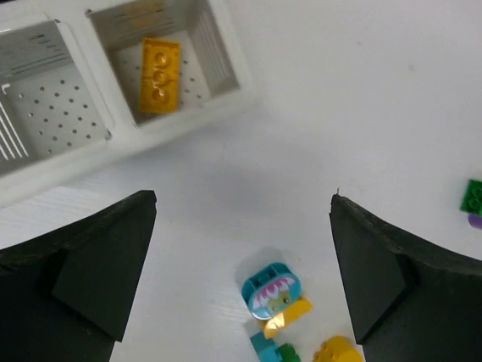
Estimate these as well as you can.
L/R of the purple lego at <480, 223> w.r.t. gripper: right
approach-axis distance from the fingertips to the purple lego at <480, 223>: 5.7 in
